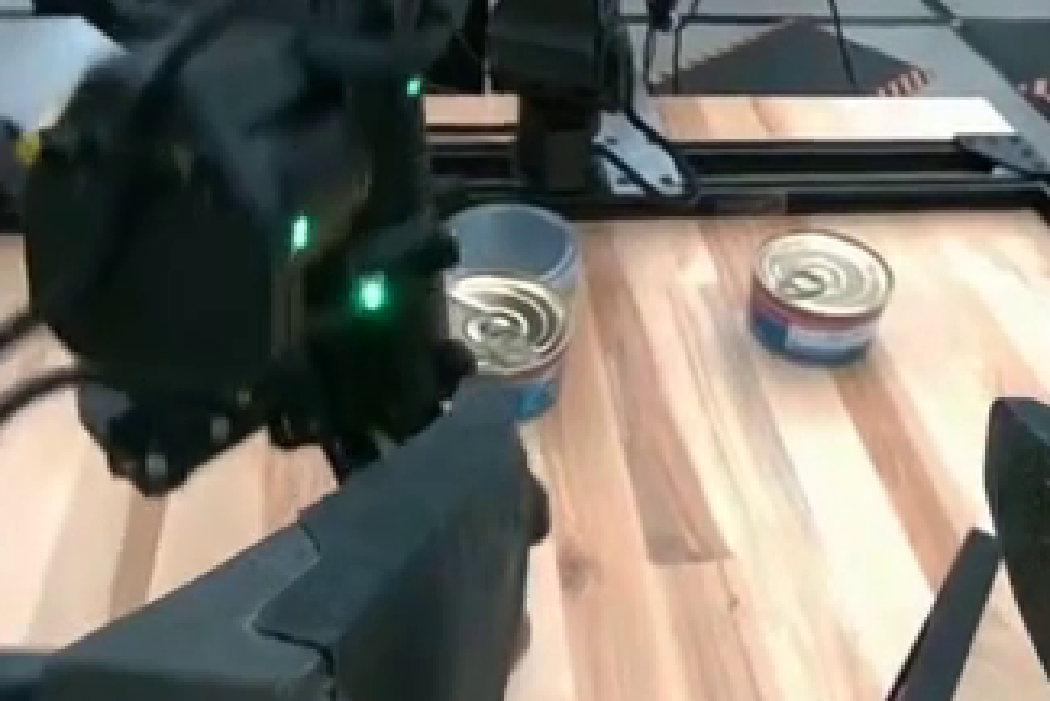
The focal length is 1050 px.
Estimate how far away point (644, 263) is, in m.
0.69
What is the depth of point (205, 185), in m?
0.23
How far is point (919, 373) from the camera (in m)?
0.63
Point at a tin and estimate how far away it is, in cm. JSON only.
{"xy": [822, 276], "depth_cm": 63.0}
